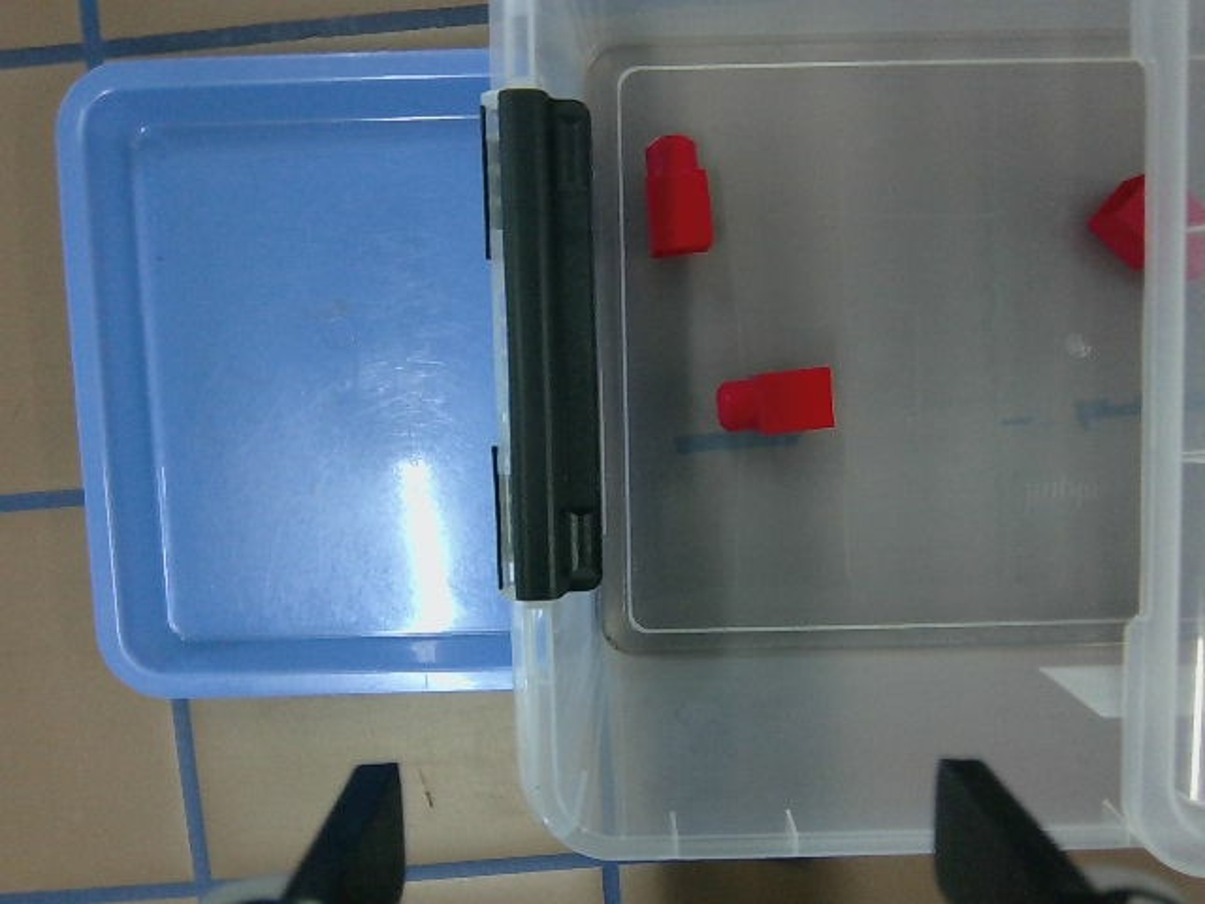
The physical length of the red block located at (776, 403) comes to roughly 6 centimeters.
To fit around the red block located at (776, 403), the fingers should spread 3 centimeters.
